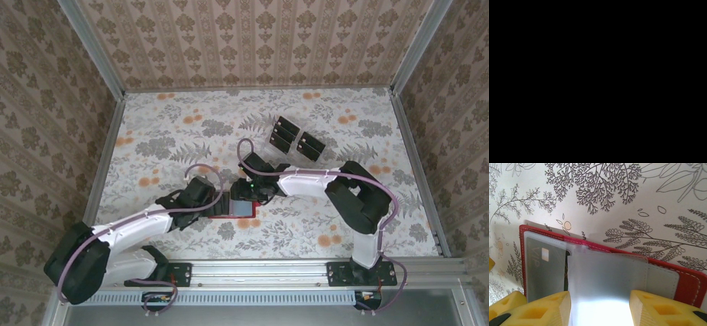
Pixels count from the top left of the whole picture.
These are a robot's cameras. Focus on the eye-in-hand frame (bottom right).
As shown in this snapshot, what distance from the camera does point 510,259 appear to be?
0.581 ft

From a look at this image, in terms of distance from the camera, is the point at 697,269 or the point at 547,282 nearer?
the point at 697,269

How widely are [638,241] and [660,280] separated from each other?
0.028 meters

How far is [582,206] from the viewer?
104 mm

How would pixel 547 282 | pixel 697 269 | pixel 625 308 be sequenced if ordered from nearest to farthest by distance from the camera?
pixel 697 269, pixel 625 308, pixel 547 282

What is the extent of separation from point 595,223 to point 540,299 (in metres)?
0.061

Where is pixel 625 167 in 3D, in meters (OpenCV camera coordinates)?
(0.017, -0.046, 0.082)

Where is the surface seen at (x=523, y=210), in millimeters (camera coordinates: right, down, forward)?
(-77, -35, 142)

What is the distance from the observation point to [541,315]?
0.072m

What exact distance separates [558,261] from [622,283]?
55 mm

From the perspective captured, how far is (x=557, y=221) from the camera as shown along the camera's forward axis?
0.121m

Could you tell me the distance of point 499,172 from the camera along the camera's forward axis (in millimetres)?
150

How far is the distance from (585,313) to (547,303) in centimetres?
5.4

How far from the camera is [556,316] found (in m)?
0.064

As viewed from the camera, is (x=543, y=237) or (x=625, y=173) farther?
(x=543, y=237)

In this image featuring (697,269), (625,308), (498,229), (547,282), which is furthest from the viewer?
(498,229)

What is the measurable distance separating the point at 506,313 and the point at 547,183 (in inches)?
3.94

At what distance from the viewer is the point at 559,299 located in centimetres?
7.8

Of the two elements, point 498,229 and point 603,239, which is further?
point 498,229

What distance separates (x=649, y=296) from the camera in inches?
3.11

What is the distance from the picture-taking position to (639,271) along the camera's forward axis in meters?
0.088

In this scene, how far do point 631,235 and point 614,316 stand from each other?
6.3 centimetres

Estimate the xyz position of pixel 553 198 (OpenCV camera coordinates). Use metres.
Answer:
(-0.037, -0.039, 0.117)
